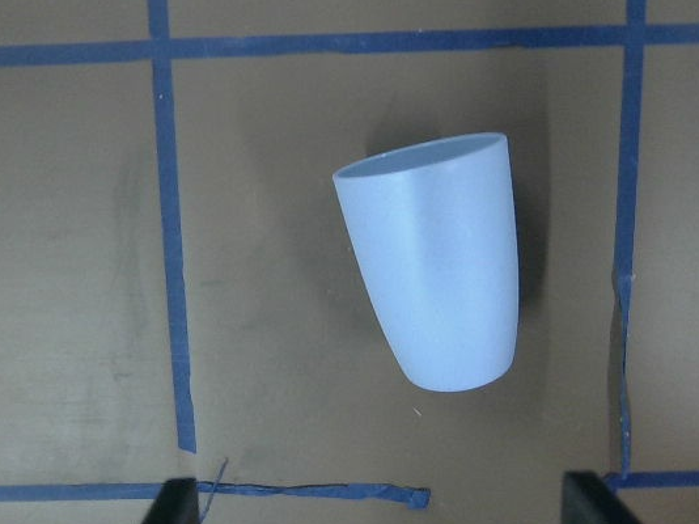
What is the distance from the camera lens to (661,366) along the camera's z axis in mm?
336

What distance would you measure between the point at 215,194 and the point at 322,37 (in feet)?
0.311

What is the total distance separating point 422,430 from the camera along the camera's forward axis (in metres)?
0.339

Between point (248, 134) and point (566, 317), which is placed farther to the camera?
point (566, 317)

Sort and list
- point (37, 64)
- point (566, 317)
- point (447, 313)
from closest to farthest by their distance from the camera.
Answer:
point (447, 313) < point (37, 64) < point (566, 317)

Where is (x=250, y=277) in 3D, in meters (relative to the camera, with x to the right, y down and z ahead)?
(-0.052, 0.008, 0.320)

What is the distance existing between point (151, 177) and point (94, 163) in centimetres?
2.9

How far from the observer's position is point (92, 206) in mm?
311

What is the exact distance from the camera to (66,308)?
12.60 inches

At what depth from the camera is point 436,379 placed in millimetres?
277

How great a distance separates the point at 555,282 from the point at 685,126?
0.101m

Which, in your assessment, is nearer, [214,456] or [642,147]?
[642,147]

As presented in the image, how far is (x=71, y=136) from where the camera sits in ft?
1.000

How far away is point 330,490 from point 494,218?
18.6cm

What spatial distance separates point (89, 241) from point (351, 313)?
14.3 cm

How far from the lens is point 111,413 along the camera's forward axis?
331 mm

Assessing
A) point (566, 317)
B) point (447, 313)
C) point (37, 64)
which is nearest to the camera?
point (447, 313)

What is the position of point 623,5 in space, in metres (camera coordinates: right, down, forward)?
(0.134, -0.125, 0.302)

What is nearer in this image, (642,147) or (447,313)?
(447,313)

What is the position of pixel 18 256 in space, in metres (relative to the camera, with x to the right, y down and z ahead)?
(-0.174, -0.003, 0.314)

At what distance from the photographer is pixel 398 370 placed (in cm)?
33.3

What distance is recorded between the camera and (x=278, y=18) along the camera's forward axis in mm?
298

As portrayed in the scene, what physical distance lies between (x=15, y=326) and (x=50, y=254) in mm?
45
